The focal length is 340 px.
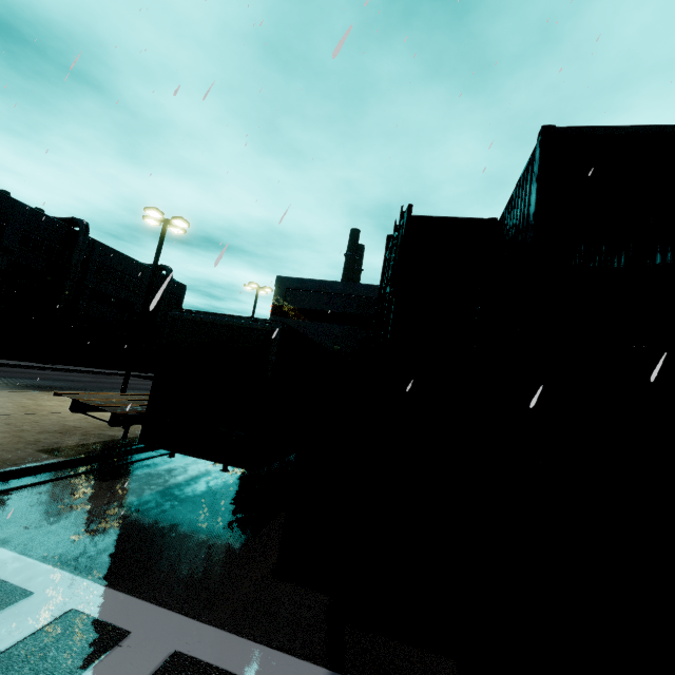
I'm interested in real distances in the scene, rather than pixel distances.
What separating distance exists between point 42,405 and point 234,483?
34.3 feet

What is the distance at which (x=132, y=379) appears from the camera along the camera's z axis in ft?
125

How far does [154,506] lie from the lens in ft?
22.7

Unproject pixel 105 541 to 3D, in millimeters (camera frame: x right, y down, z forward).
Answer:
(-3690, 3253, 5379)

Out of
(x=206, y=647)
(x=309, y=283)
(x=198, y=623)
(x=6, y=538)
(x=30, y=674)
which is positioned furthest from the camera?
(x=309, y=283)

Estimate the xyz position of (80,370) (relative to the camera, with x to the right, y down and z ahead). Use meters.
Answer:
(-26.82, 3.47, 35.25)

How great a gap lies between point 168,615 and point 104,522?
2.84 metres

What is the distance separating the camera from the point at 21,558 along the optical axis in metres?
4.61

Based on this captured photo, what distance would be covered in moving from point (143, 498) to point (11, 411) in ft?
28.3

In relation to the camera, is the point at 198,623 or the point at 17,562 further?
the point at 17,562

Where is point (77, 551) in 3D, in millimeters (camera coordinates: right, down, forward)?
(-3861, 3171, 5012)

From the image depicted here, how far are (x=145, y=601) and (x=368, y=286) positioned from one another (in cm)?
2376

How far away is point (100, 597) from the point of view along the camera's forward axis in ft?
13.6

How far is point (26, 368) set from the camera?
98.4ft

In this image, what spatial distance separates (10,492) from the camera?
6504 mm

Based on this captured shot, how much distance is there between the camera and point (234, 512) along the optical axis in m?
7.30

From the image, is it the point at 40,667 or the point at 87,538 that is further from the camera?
the point at 87,538

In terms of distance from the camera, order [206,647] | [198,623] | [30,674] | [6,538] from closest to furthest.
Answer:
[30,674]
[206,647]
[198,623]
[6,538]

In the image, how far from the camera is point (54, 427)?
10719mm

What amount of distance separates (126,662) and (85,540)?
2.73 metres

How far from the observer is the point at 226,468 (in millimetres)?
9945

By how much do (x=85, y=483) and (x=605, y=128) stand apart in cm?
1244
